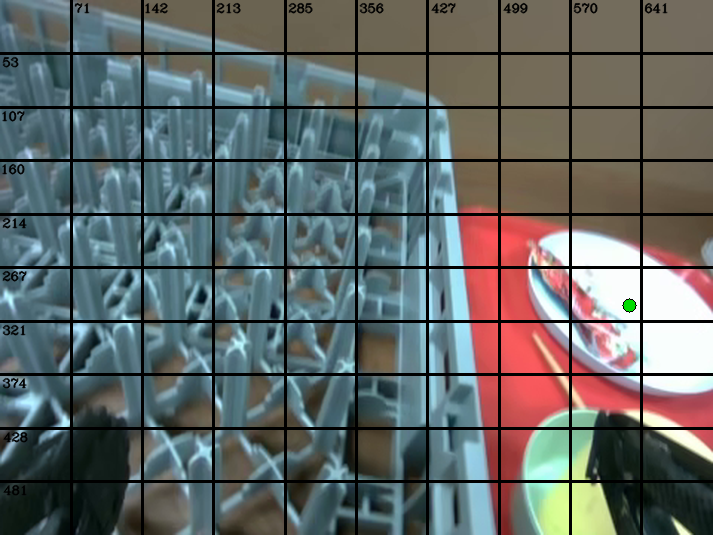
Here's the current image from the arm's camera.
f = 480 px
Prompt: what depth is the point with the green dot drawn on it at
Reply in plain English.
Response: The camera is 45.5 cm from the point with the green dot drawn on it.

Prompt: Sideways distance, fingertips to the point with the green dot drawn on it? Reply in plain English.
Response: About 25.2 cm right, I think.

